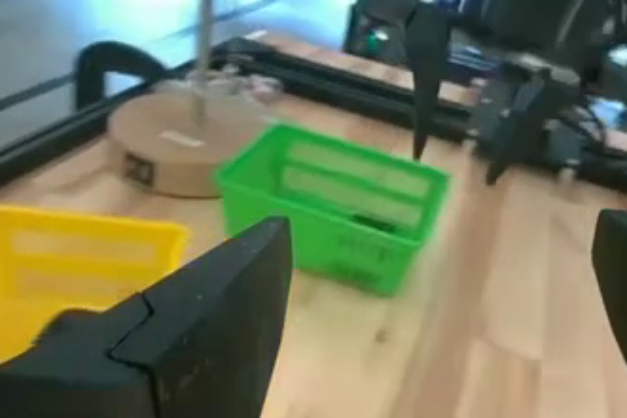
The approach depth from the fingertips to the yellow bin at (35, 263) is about 19.8 centimeters.
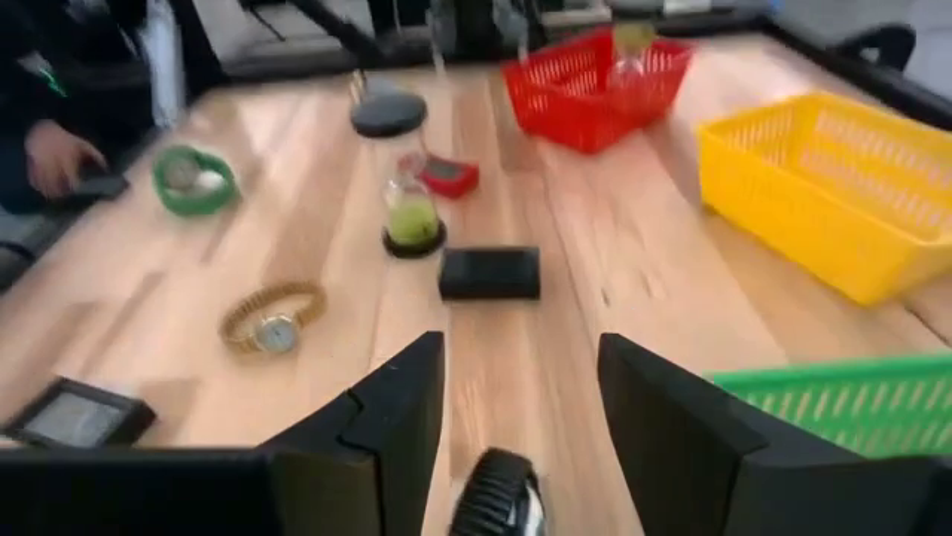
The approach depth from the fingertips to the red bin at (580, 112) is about 31.9 centimeters.
